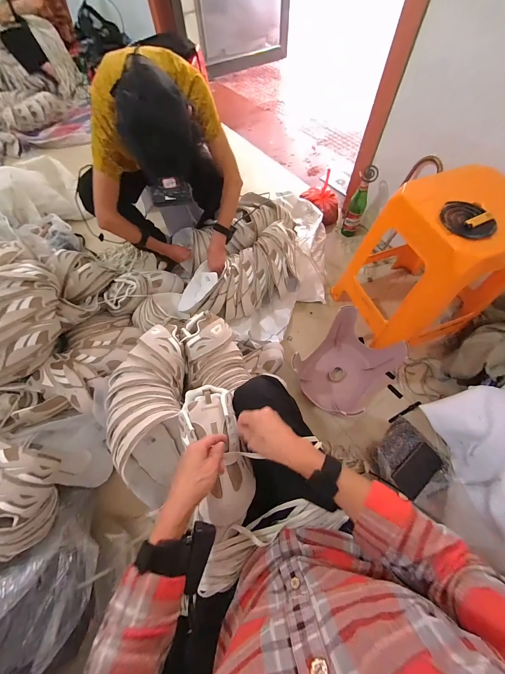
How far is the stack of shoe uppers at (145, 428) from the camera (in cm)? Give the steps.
Edge pixels: (159, 325), (151, 509)
Physical size ≈ 43.3 cm
Size in the image = √((159 - 151)² + (509 - 325)²) = 184 px
Focal length ≈ 260 px
Distance = focal length × physical size / size in the image = 260 × 43.3 / 184 = 61.2 cm
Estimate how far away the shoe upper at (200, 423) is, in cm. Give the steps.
Edge pixels: (202, 386), (233, 526)
Physical size ≈ 26.9 cm
Size in the image = √((233 - 202)² + (526 - 386)²) = 143 px
Distance = focal length × physical size / size in the image = 260 × 26.9 / 143 = 48.9 cm
